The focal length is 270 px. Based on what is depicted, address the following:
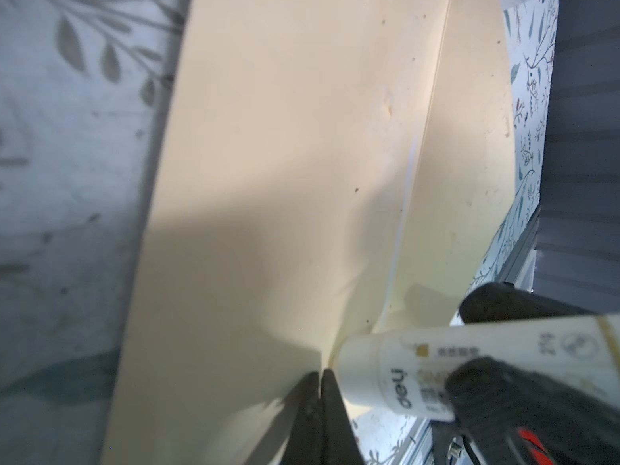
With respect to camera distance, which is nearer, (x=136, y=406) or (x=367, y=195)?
(x=136, y=406)

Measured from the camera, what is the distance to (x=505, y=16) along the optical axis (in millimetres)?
189

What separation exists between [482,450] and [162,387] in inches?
3.02

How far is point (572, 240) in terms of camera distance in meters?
0.415

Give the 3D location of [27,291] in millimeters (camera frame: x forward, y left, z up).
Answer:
(46, 47, -9)

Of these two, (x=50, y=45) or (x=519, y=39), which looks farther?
(x=519, y=39)

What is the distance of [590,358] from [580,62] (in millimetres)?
473

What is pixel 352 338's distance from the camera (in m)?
0.103

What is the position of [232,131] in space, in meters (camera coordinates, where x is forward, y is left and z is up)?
(0.062, 0.017, 0.021)

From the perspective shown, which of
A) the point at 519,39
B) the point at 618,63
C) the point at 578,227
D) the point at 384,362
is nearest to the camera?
the point at 384,362

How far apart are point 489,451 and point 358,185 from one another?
7.6 centimetres

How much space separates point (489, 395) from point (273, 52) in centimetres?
9.0

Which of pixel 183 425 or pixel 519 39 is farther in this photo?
pixel 519 39

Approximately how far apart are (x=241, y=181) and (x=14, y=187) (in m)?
0.037

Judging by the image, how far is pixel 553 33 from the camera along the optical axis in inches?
12.14

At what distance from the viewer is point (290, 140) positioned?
0.235 feet

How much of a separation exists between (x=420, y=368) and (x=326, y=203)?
0.054 m

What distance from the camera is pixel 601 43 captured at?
323mm

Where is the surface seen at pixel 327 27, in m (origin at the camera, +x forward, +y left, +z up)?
(0.074, -0.005, 0.053)

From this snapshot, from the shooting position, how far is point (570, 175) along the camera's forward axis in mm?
387

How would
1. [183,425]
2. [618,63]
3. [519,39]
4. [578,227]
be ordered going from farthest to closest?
[578,227] → [618,63] → [519,39] → [183,425]

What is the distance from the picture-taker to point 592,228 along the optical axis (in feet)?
1.285

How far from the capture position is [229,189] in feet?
0.209
